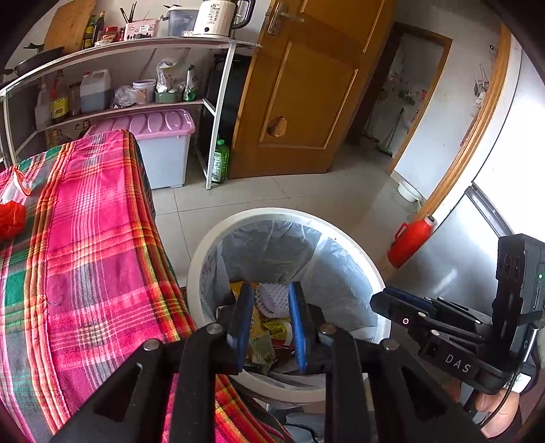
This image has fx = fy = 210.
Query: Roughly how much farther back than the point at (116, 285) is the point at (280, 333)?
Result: 18.2 cm
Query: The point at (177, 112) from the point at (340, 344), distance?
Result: 117.8 cm
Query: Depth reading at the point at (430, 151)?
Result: 159.0 cm
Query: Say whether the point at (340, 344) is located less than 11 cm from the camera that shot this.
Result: yes
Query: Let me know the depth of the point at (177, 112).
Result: 88.7 cm
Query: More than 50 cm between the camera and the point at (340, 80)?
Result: yes
